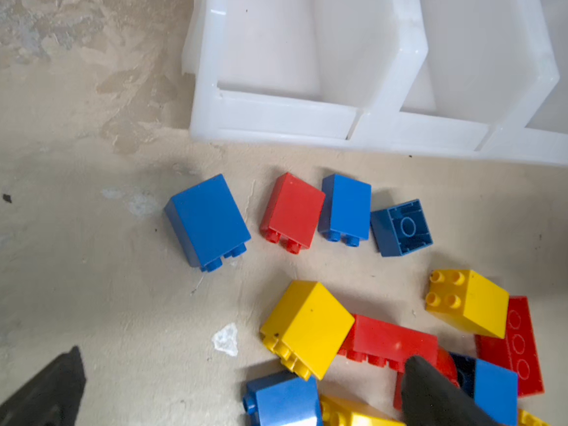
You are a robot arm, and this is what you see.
The vertical direction in the picture that takes the blue lego at x=205, y=218 to the yellow brick at x=306, y=328 is down.
If the robot picked up the small blue brick at x=398, y=224, it would carry it to the yellow brick at x=306, y=328 by moving it to the left in the frame.
Moving the small blue brick at x=398, y=224 over to the blue lego at x=205, y=218 requires a horizontal shift in the frame to the left.
Vertical direction in the photo, the small blue brick at x=398, y=224 to the yellow brick at x=306, y=328: down.
